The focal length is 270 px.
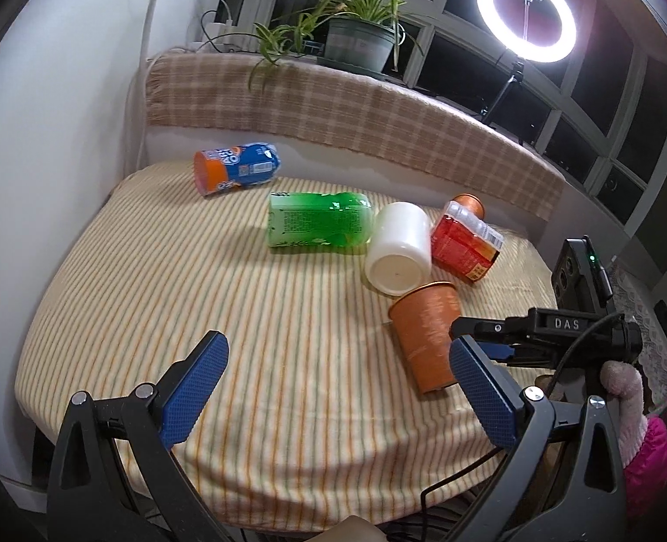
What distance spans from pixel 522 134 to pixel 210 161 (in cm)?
154.9

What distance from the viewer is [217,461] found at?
137 millimetres

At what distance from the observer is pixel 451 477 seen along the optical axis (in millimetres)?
170

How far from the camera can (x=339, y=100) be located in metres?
0.36

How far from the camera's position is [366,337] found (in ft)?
0.81

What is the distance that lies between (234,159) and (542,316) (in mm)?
378

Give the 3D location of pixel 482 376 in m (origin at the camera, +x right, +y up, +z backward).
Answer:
(0.052, -0.038, -0.079)

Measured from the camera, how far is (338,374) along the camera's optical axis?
21.3 centimetres

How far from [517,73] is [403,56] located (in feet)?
2.26

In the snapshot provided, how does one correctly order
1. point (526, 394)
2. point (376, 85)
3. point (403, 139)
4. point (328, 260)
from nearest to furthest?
point (526, 394) → point (328, 260) → point (376, 85) → point (403, 139)

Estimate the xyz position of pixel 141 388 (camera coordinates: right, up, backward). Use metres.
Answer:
(-0.063, -0.040, -0.065)

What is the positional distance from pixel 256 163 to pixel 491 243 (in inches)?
13.31

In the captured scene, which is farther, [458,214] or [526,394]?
[458,214]

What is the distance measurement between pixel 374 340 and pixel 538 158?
554mm

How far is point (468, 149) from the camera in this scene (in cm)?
41.9

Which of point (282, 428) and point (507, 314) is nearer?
point (282, 428)

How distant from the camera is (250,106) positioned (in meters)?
0.36

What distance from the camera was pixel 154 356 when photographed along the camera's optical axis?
175 mm

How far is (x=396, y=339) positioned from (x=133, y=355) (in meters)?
0.24

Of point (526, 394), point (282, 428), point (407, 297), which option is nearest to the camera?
point (526, 394)

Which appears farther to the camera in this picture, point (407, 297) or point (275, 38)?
point (275, 38)

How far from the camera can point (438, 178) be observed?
467 mm

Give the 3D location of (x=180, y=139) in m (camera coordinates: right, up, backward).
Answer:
(-0.276, 0.233, -0.382)
